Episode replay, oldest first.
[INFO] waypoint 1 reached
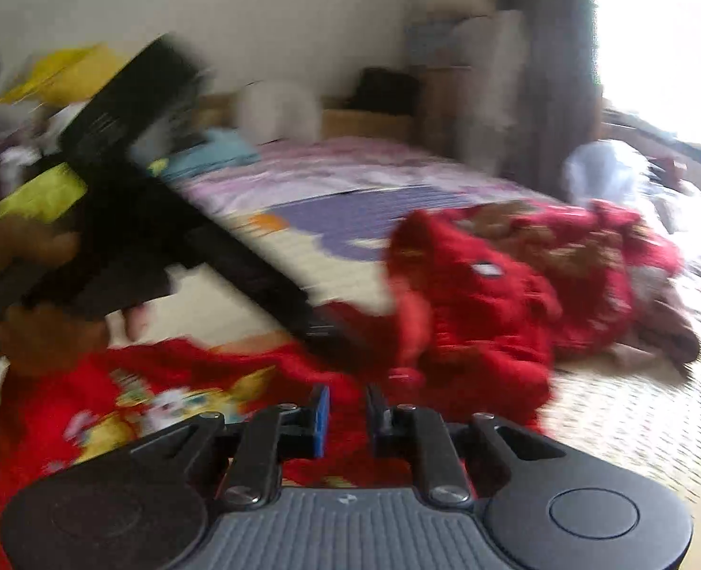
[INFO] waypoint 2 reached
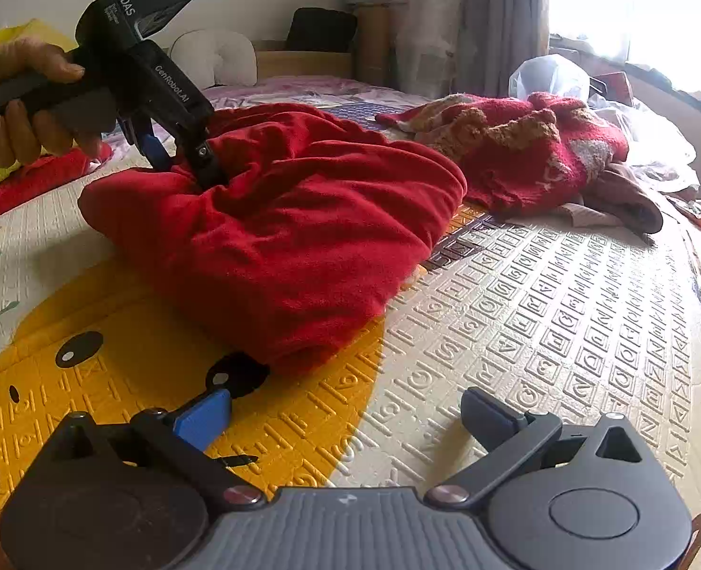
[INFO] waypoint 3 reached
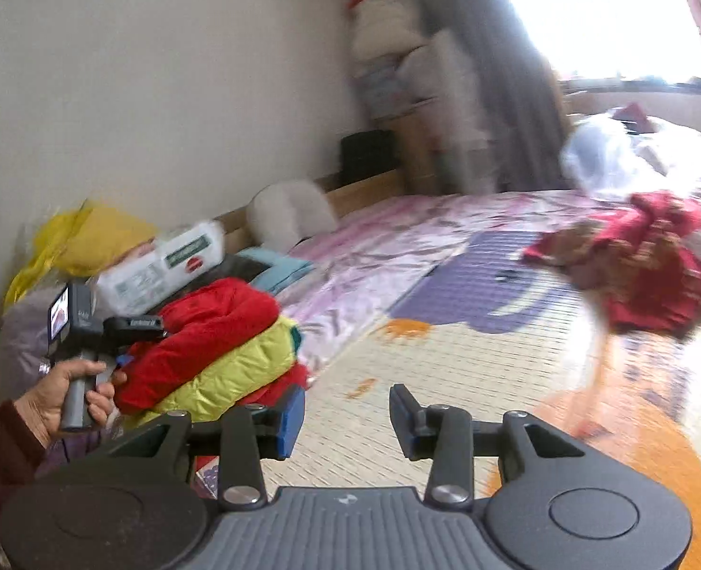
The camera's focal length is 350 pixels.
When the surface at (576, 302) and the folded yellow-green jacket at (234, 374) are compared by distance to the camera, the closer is the folded yellow-green jacket at (234, 374).
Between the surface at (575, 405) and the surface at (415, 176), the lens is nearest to the surface at (575, 405).
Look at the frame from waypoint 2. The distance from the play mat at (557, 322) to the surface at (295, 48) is 1.774 meters.
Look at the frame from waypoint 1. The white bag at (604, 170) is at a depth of 0.889 meters.
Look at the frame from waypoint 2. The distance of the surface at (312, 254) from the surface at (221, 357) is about 0.070 meters.
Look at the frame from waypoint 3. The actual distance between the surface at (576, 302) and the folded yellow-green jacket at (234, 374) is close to 0.542 meters.
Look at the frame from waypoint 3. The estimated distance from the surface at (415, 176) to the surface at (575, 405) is 1.809 meters.
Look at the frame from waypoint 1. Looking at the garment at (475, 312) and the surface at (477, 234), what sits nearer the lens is the garment at (475, 312).
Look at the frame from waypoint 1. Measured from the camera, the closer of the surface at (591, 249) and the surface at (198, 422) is the surface at (198, 422).
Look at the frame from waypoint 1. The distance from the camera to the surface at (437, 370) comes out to 0.228 meters.
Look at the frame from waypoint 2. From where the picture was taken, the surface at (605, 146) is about 0.357 meters away.
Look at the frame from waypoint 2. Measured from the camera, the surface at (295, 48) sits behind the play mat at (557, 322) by 1.244 meters.
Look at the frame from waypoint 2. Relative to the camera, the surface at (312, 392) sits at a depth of 0.153 meters.
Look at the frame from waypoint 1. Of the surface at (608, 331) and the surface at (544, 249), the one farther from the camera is the surface at (544, 249).
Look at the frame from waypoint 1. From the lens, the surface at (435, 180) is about 1.056 meters away.
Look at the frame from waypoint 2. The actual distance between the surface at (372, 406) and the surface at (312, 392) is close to 0.028 meters.
